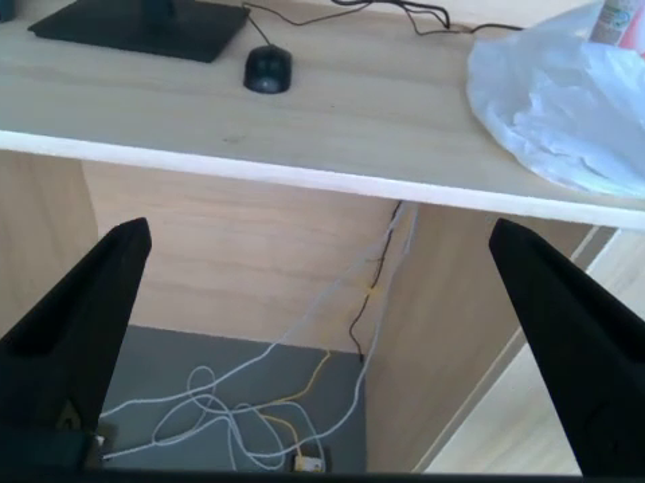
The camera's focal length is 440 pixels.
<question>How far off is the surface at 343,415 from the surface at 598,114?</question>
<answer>~1.027 metres</answer>
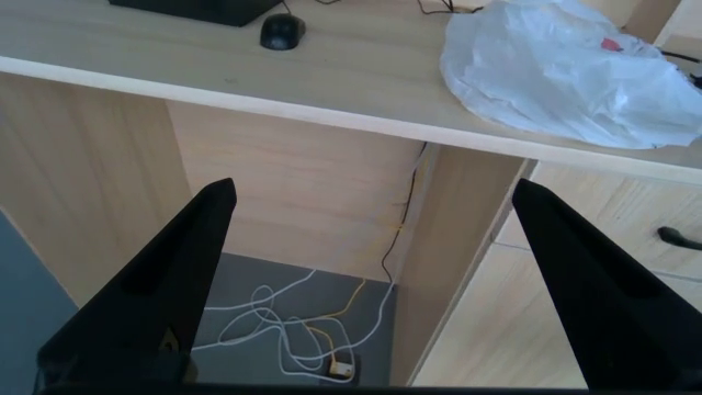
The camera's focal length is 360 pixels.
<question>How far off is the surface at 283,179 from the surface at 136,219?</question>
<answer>~0.402 metres</answer>
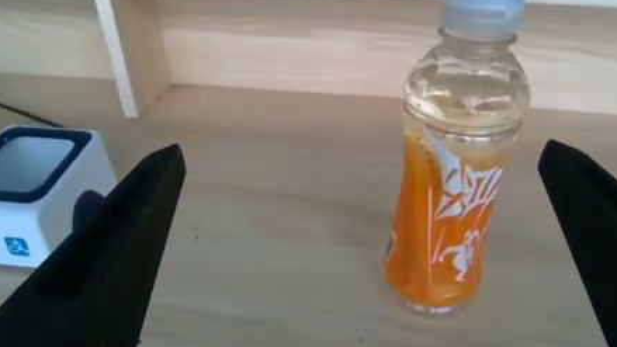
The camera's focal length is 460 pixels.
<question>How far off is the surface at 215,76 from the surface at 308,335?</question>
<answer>~0.426 metres</answer>
